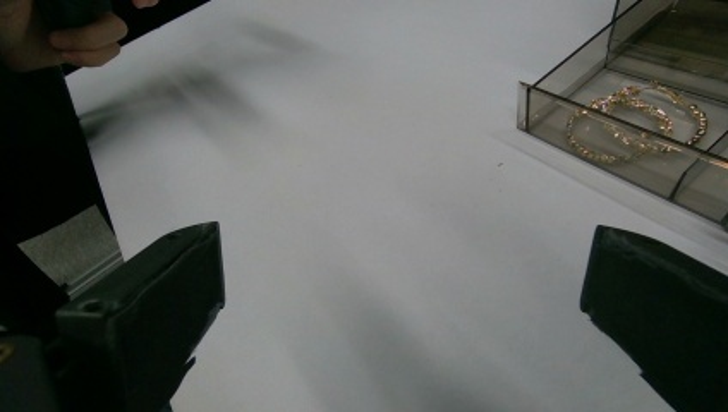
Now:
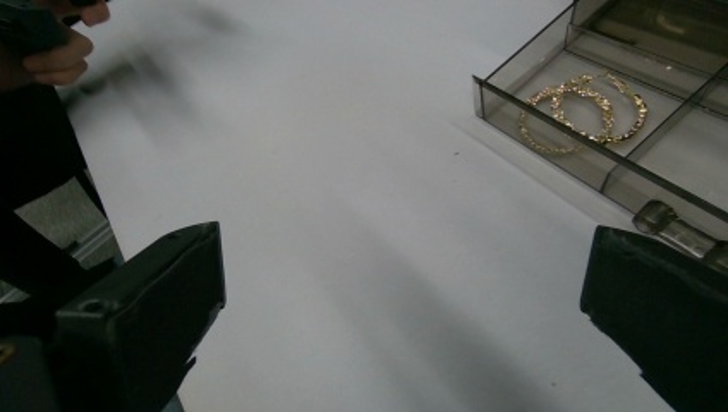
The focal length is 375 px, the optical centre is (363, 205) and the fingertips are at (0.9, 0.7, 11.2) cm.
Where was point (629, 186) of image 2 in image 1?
[705, 194]
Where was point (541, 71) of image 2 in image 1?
[583, 87]
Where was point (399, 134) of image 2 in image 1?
[436, 147]
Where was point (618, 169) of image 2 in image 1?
[688, 175]
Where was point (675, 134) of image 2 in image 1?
out of view
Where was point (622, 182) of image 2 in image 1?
[696, 190]
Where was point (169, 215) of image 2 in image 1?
[181, 223]
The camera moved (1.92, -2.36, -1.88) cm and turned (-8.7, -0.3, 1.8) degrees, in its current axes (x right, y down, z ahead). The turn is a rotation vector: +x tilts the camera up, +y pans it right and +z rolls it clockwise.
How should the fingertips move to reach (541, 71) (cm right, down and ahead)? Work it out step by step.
Match in image 1: (583, 87)
Lens distortion: small
Without the rotation = (583, 87) rotated by (8.7, 0.3, -1.8) degrees = (595, 13)
Shift in y = 13 - 71 = -58 px
Pixels from centre = 13 - 205 = -192 px
Depth = (focal length * move down - pixels from centre * move ahead) / shift = (375 * (-2.36) - (-192) * (-1.88)) / (-58) = (-885 - 360.96) / (-58) = -1245.96 / (-58) = 21.5 cm
Right of the camera: about 10.4 cm
Down from the camera: about -7.8 cm
Offset = (right, down, depth) - fingertips = (10.4, -7.8, 21.5) - (0.9, 0.7, 11.2) = (9.5, -8.5, 10.3) cm
If I closed now, would that point be between the fingertips? no
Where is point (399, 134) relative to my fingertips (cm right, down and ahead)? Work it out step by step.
Match in image 1: (436, 147)
Lens distortion: small
Without the rotation = (436, 147) rotated by (8.7, 0.3, -1.8) degrees = (438, 84)
Shift in y = 84 - 134 = -50 px
Pixels from centre = 84 - 205 = -121 px
Depth = (focal length * move down - pixels from centre * move ahead) / shift = (375 * (-2.36) - (-121) * (-1.88)) / (-50) = (-885 - 227.48) / (-50) = -1112.48 / (-50) = 22.2 cm
Right of the camera = (x - centre x) * depth / focal length = (399 - 363) * 22.2 / 375 = 2.1 cm
Down from the camera = (y - centre y) * depth / focal length = (134 - 205) * 22.2 / 375 = -4.2 cm
Offset = (right, down, depth) - fingertips = (2.1, -4.2, 22.2) - (0.9, 0.7, 11.2) = (1.2, -4.9, 11.0) cm
If I closed now, would that point be between the fingertips? no
